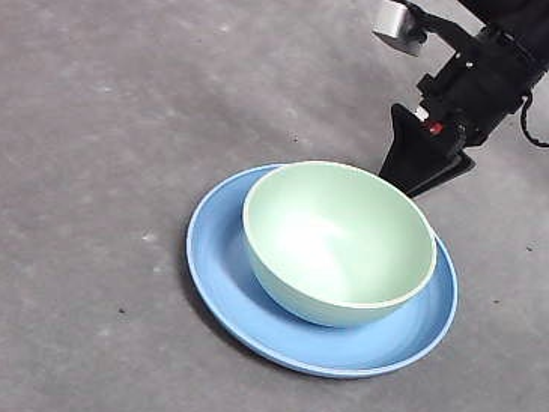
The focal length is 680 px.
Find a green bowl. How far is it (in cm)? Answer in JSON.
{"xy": [342, 245], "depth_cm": 52.3}
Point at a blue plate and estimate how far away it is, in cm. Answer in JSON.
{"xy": [385, 346], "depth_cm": 47.0}
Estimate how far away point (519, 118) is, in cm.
72.3
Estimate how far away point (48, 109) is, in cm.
55.5
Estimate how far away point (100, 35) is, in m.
0.64
